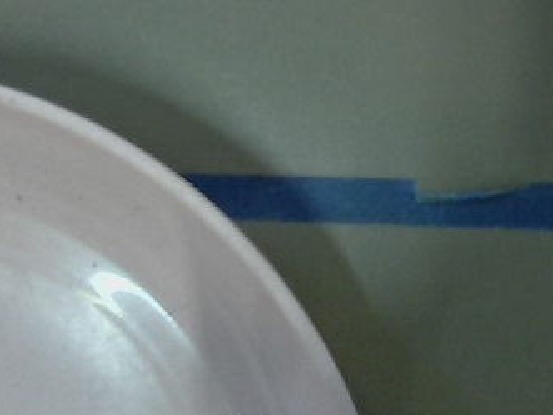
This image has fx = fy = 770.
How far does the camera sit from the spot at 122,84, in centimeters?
16.6
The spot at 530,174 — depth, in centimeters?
16.0
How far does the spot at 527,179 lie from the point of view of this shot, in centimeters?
16.0
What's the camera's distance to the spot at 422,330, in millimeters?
168
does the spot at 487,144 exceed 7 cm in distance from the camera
Yes
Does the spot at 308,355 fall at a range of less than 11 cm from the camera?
No
